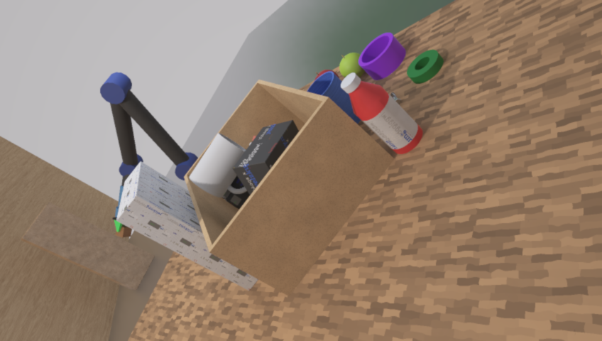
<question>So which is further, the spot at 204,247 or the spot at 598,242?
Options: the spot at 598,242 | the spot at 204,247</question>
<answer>the spot at 204,247</answer>
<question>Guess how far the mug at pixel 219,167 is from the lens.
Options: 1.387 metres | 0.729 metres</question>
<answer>0.729 metres</answer>
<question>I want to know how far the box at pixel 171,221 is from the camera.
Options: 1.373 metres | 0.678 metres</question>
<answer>0.678 metres</answer>
